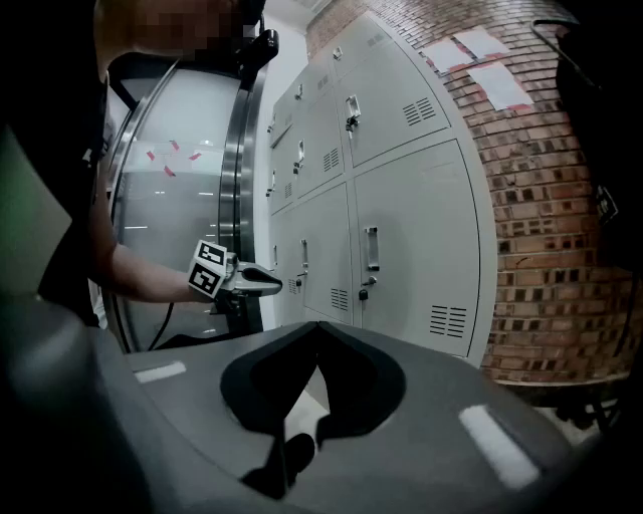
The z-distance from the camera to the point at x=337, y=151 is forty-three centimetres.
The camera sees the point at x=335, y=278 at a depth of forty-six centimetres.
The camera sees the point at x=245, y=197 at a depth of seventy-eight centimetres.
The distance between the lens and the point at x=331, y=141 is forty-four centimetres.
